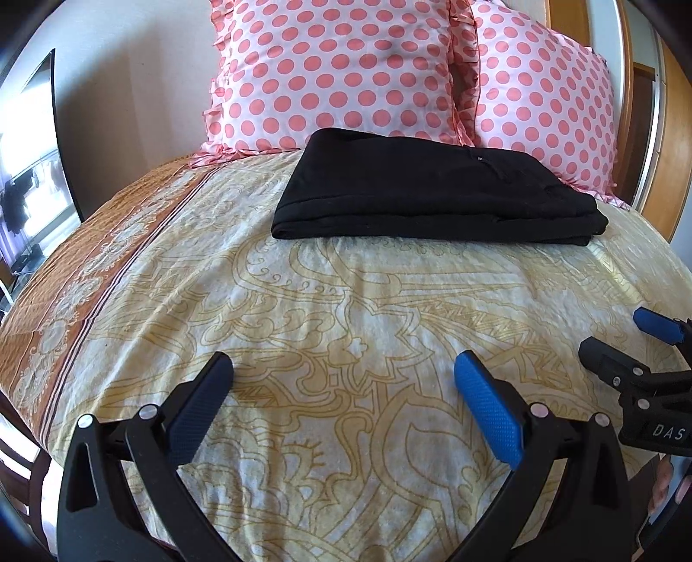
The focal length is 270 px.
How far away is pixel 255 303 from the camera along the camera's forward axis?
0.140m

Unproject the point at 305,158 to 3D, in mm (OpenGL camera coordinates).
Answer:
(-38, 116, -228)

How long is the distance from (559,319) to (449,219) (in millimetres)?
100

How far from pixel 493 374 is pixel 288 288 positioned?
11.6cm

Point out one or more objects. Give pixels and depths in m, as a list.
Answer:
- black fabric pants (437, 196): 0.175 m

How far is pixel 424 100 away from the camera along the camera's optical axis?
0.338 meters

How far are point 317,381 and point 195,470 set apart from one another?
0.219 feet

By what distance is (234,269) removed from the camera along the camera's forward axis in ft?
0.531

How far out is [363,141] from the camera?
277mm

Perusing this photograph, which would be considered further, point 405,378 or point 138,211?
point 138,211

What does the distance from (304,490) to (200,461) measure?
0.141 ft

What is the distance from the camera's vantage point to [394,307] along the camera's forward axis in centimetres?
13.7

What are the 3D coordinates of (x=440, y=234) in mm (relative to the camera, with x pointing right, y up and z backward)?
(65, 33, -171)

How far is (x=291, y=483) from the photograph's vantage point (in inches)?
2.91

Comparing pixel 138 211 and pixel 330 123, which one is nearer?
pixel 138 211

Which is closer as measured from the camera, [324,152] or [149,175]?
[324,152]

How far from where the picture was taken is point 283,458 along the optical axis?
81 millimetres

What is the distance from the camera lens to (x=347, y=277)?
15.5 cm
